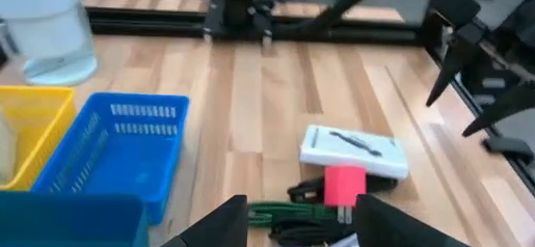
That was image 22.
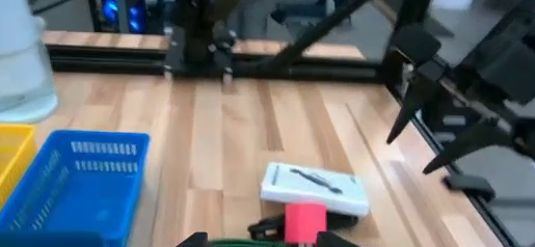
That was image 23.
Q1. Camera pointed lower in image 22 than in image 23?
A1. yes

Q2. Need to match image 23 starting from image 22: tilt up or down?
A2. up

